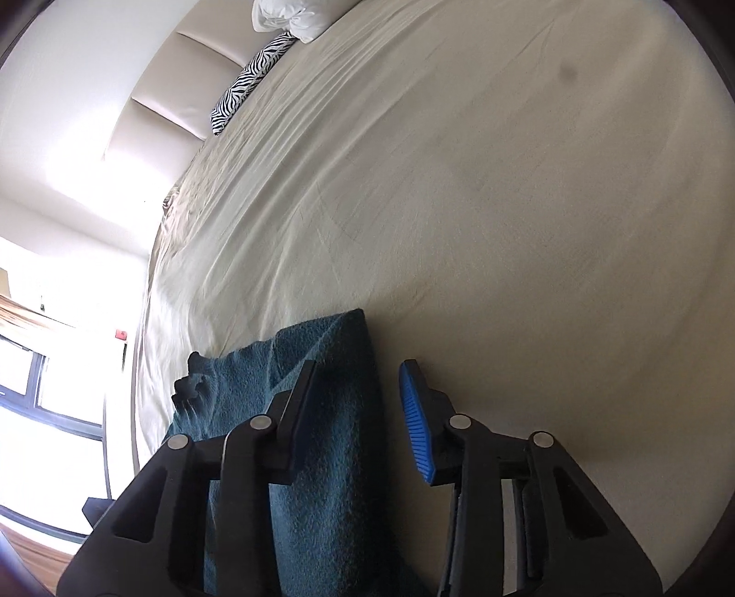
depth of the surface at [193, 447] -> 6.3 centimetres
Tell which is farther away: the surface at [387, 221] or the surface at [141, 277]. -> the surface at [141, 277]
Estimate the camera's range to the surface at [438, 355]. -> 13.9 centimetres
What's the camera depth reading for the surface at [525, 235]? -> 12.3 centimetres
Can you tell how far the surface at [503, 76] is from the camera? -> 15.0 centimetres
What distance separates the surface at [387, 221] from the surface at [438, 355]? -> 9.8 centimetres
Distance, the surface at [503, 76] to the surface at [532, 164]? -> 10.0 centimetres
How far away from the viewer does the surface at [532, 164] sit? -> 12.7 centimetres
